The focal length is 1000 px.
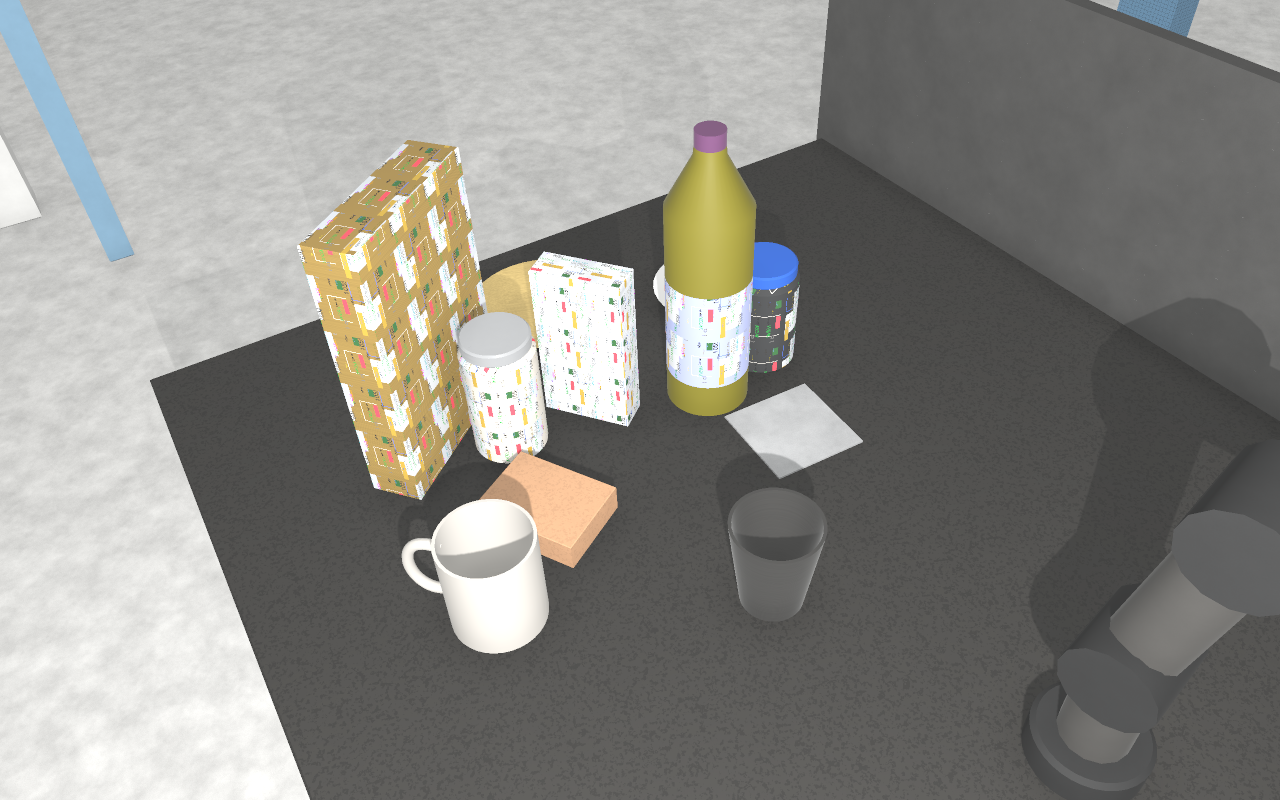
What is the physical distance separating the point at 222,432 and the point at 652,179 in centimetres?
187.0

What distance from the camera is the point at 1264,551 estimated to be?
52.5 centimetres

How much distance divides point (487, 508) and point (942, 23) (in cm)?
82.4

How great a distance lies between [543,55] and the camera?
338.8 centimetres

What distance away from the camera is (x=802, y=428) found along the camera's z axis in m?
1.045

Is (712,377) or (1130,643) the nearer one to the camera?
(1130,643)

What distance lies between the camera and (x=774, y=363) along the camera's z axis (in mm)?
1101

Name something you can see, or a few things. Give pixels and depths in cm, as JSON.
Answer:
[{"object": "tile", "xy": [793, 430], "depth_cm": 104.3}, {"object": "bottle", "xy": [708, 278], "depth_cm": 94.6}]

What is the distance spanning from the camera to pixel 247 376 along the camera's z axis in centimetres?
114.3

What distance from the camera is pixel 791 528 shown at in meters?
0.876

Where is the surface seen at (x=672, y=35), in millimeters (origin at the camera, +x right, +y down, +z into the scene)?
(113, -1265, 3471)

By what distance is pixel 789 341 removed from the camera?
1094 mm

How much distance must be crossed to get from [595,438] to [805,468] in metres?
0.219

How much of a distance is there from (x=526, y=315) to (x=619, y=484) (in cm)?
29.8

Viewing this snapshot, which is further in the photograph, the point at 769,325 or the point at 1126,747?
the point at 769,325

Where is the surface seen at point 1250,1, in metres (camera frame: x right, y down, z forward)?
(2.139, -1.396, 3.505)

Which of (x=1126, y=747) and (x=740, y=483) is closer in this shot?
(x=1126, y=747)

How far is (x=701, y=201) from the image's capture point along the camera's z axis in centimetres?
90.5
